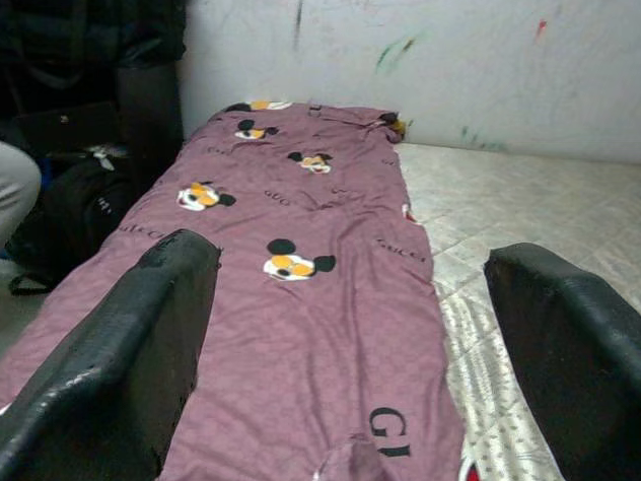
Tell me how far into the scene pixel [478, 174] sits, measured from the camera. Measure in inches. 48.6 inches
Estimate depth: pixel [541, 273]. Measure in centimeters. 7.9 centimeters
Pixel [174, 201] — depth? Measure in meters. 0.930 meters
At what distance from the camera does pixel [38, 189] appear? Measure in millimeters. 914 millimeters
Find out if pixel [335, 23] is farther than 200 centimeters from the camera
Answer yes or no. no
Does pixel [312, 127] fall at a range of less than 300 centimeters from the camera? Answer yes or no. yes
